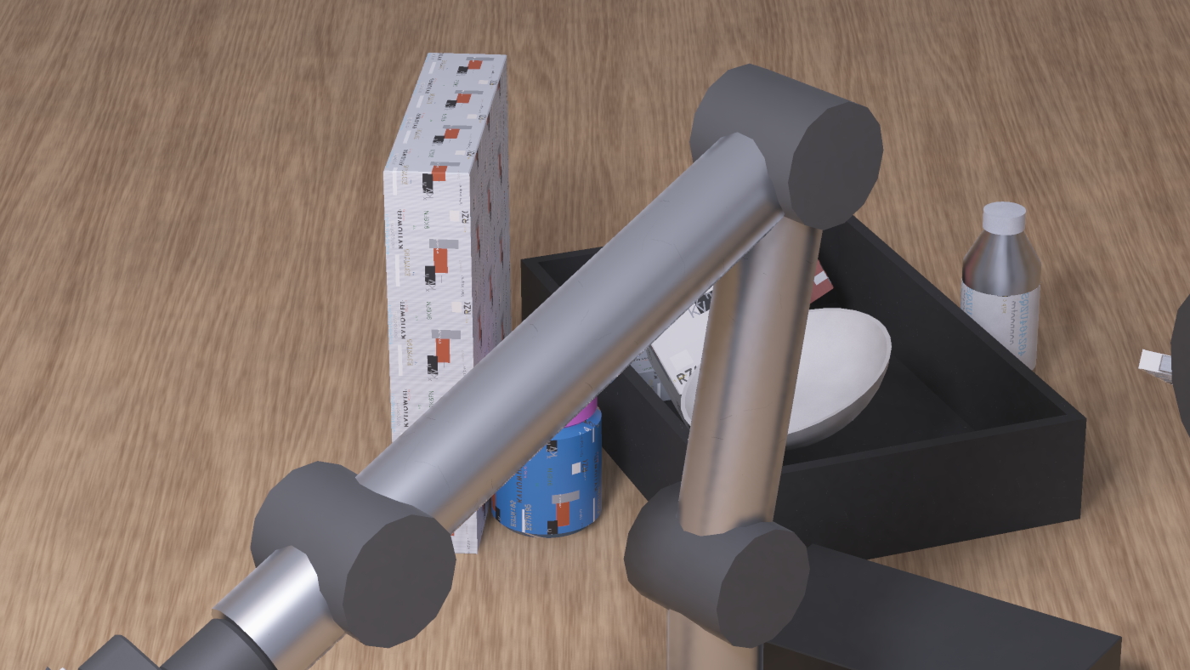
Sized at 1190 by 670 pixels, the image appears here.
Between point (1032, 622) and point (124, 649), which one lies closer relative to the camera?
point (124, 649)

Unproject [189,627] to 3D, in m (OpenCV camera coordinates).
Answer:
(-0.256, 0.184, 2.152)

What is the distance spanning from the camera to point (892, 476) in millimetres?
2208

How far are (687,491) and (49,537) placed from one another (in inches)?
23.11

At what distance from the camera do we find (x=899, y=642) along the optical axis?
2.039 metres

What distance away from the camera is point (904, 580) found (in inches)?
82.97

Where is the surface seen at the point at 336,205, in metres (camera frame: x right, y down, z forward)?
(-0.210, -0.105, 2.771)

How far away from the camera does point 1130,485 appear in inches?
91.36

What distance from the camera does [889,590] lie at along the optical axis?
2096mm

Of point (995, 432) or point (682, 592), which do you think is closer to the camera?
point (682, 592)

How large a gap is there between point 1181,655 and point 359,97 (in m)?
1.122

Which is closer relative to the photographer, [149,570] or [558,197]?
[149,570]

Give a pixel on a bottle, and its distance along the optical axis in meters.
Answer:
(1004, 281), 2.407 meters

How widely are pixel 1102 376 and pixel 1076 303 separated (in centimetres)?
12.8

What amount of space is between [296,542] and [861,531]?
652mm

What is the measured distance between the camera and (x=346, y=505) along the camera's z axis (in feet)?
5.399

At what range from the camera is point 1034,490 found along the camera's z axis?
225.5cm

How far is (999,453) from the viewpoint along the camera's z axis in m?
2.232
